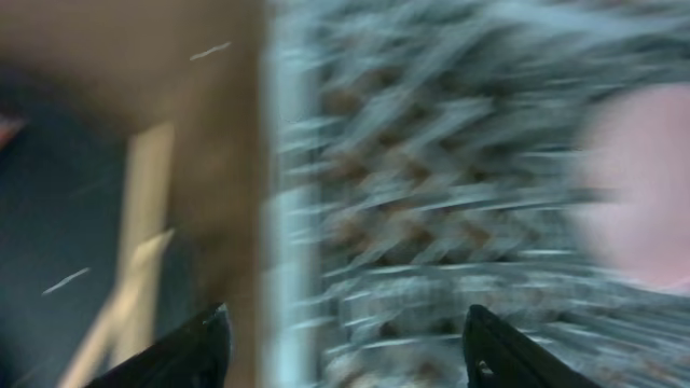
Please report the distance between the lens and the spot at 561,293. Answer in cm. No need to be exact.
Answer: It's about 32 centimetres away.
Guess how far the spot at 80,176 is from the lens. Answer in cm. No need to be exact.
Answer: Looks like 25 centimetres.
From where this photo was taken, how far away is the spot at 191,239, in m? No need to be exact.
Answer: The camera is 0.26 metres from the spot at 191,239.
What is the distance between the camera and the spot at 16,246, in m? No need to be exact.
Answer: Its depth is about 0.23 metres.
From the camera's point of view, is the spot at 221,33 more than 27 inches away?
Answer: No
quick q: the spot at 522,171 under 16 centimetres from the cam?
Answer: No
